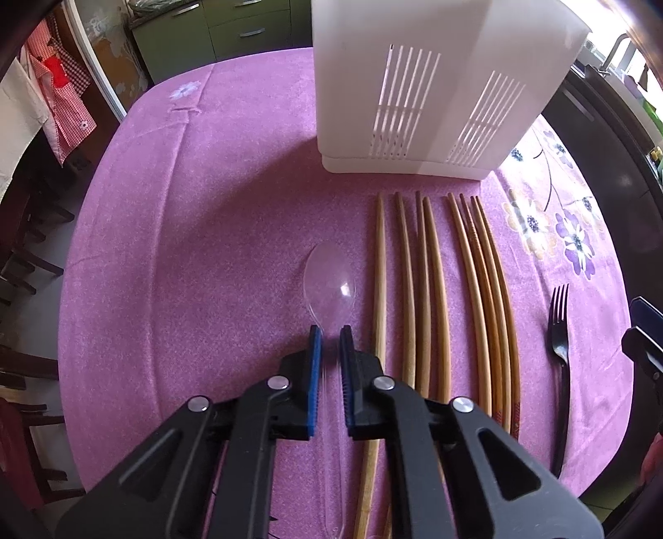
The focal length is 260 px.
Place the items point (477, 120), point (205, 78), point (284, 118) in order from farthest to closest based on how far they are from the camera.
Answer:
point (205, 78) → point (284, 118) → point (477, 120)

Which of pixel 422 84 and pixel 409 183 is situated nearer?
pixel 422 84

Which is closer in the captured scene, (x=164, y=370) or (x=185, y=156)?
(x=164, y=370)

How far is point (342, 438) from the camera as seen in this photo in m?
0.112

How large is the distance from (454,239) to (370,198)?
2.40 inches

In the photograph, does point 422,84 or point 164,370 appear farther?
point 164,370

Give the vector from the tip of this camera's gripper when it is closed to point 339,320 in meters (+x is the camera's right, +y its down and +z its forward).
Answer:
(0.006, -0.009, 0.002)

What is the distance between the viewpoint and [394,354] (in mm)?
127

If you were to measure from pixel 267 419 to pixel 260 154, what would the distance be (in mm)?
172

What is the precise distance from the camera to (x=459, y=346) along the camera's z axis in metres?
0.128

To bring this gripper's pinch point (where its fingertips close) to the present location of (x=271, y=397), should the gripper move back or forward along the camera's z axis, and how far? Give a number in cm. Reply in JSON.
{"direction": "back", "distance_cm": 5.8}

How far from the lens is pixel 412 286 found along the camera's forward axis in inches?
5.43

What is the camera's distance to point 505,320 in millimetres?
131

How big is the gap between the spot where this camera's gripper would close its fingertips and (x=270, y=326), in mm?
31

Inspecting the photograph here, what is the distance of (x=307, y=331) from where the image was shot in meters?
0.131

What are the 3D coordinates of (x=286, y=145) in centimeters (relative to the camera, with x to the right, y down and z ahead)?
(-3.2, -9.5, 17.3)

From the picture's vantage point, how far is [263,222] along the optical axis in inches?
5.95

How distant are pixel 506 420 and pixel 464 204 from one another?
14.8cm

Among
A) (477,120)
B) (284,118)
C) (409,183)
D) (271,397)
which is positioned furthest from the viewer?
(284,118)

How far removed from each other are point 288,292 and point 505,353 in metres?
0.136

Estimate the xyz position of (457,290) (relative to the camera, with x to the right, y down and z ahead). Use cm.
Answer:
(7.7, 1.1, 13.9)

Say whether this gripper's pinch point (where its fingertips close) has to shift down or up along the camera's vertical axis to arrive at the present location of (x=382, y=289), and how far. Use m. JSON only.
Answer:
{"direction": "up", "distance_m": 0.025}

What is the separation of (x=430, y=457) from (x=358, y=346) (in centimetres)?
8.3

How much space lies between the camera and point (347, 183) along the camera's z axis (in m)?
0.162

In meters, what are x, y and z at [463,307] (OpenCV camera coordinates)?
(0.080, 0.021, 0.136)

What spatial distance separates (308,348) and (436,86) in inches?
5.36

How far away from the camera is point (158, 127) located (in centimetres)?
18.9
